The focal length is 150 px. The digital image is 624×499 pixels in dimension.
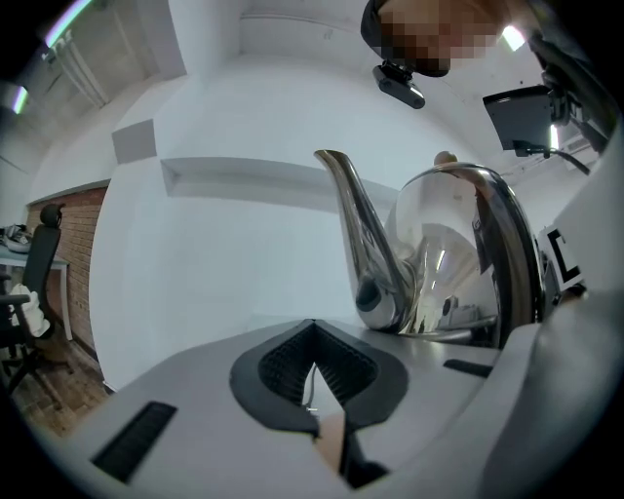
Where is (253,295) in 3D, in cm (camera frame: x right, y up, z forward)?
(-30.5, -23.9, 69.9)

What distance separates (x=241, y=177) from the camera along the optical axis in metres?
0.738

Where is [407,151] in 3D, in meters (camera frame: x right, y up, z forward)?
(0.708, 0.737, 0.882)

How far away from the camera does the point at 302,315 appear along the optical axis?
745 millimetres

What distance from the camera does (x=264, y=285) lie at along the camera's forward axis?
71.8 cm

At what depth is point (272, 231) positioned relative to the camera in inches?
29.70

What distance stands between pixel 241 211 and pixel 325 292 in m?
0.633

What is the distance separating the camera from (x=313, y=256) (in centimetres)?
78.9

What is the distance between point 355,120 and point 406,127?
1.907ft

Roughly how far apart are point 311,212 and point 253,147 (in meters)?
0.462

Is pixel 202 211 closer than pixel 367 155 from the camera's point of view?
Yes

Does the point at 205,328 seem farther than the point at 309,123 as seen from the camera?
No

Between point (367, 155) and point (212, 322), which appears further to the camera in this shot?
point (367, 155)

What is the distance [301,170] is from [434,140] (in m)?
1.532

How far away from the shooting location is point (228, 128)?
23.71 inches

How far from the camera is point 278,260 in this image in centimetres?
74.6

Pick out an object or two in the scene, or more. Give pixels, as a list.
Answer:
- spout (356, 229)

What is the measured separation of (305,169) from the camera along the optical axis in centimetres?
69.1
